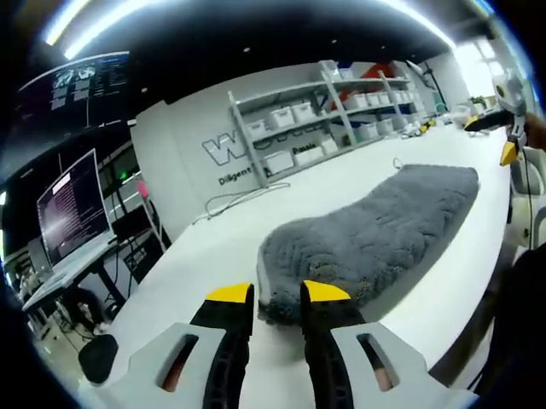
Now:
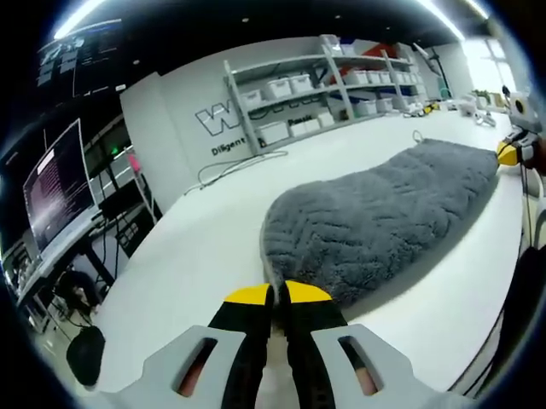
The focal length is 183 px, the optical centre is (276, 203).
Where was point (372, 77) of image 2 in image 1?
[371, 100]
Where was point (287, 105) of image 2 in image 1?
[291, 133]
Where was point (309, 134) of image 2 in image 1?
[313, 162]
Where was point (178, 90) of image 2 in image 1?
[185, 120]
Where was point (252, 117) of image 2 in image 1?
[257, 147]
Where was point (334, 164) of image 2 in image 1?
[331, 195]
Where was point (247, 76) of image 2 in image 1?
[251, 106]
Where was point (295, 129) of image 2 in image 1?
[300, 158]
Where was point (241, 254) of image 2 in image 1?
[243, 279]
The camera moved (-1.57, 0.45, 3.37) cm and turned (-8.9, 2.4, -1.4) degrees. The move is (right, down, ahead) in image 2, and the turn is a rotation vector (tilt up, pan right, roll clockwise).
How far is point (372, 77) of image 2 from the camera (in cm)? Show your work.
Match in image 1: (371, 100)
Lens distortion: too large to triangulate
Depth by eye ≈ 220.6 cm
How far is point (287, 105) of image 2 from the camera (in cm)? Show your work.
Match in image 1: (291, 133)
Lens distortion: too large to triangulate
Depth by eye ≈ 265.4 cm
